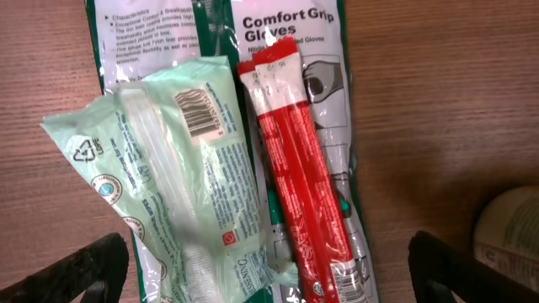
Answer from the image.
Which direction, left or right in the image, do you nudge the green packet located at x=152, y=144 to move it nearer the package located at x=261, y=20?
Right
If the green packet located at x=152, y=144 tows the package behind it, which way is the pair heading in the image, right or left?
Left
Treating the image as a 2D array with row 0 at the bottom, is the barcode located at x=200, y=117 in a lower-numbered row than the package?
Yes
